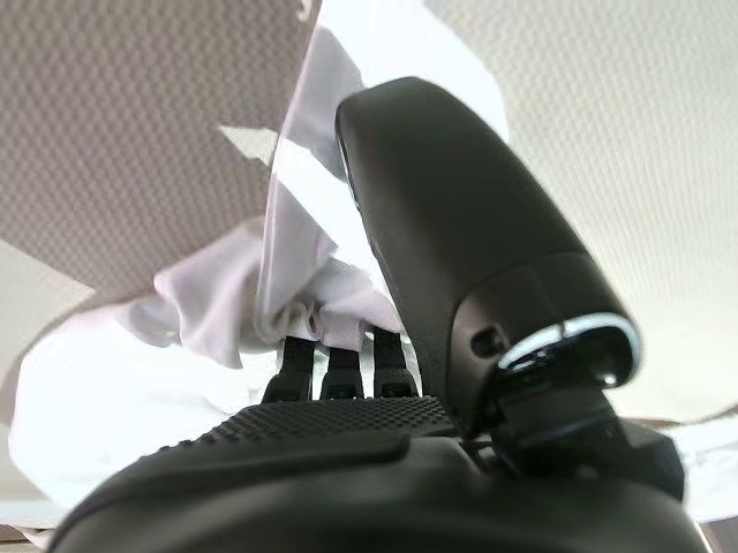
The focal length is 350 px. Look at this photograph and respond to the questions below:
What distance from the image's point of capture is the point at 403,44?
0.306ft

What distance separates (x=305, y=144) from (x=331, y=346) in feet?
0.233

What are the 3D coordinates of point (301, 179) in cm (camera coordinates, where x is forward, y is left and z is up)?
(10.5, 1.9, 2.7)

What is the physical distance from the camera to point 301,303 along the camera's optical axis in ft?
0.422

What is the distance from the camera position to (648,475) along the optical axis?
0.155 ft

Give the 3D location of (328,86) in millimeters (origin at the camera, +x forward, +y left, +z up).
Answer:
(96, 10, 50)

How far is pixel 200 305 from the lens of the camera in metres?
0.121

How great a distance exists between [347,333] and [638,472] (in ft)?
0.312

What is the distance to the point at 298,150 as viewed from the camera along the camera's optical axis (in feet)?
0.334

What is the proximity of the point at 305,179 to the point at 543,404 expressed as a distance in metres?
0.084

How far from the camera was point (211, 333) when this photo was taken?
4.83 inches

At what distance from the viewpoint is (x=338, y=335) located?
13.2 centimetres

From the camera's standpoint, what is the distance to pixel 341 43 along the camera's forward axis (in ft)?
0.305

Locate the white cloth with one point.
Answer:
(117, 381)
